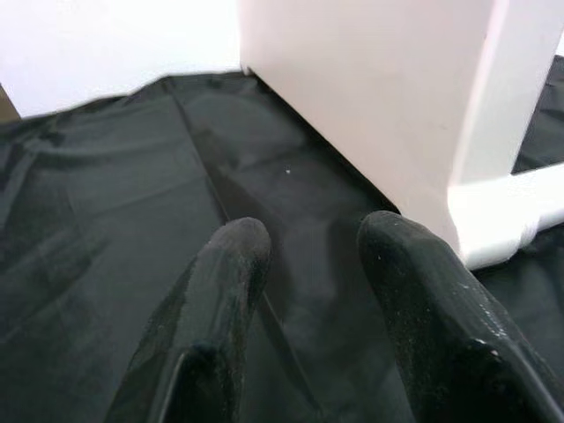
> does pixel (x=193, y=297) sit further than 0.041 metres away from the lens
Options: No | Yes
Yes
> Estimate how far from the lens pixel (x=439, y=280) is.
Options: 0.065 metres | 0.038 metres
0.065 metres
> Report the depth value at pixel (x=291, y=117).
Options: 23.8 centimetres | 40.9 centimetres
40.9 centimetres
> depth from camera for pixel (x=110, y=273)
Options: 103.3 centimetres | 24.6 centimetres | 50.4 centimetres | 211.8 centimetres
24.6 centimetres
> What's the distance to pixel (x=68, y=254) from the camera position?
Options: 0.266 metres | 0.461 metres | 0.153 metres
0.266 metres
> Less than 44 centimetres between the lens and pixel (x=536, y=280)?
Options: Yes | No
Yes
